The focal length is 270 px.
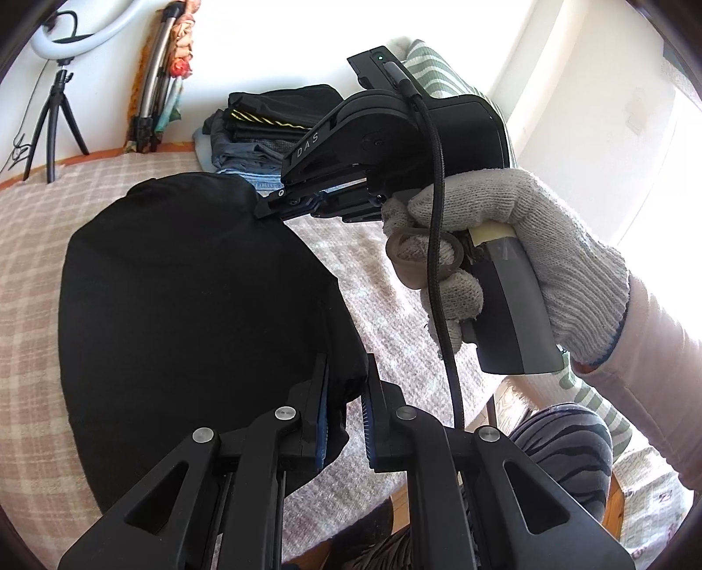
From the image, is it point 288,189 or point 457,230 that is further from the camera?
point 288,189

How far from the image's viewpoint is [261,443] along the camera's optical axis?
61 mm

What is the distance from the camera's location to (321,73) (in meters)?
0.479

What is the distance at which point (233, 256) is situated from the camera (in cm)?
18.2

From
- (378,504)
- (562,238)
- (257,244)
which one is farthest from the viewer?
(257,244)

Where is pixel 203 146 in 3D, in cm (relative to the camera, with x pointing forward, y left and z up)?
(37.1, 24.6, 24.9)

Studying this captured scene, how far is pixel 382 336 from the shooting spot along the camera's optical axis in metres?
0.242

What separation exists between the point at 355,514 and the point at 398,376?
12.0 centimetres

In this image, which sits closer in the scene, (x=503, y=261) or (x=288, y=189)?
(x=503, y=261)

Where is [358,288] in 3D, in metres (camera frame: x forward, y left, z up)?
(0.279, -0.013, 0.003)

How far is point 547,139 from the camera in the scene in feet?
2.941

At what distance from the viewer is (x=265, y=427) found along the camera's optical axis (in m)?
0.068

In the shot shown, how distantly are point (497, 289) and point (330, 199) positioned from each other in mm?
138

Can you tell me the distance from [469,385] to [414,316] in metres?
0.093

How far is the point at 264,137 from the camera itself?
31.9 centimetres

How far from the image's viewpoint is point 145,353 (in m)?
0.122

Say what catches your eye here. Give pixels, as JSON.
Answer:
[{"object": "checkered blanket", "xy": [31, 272]}]
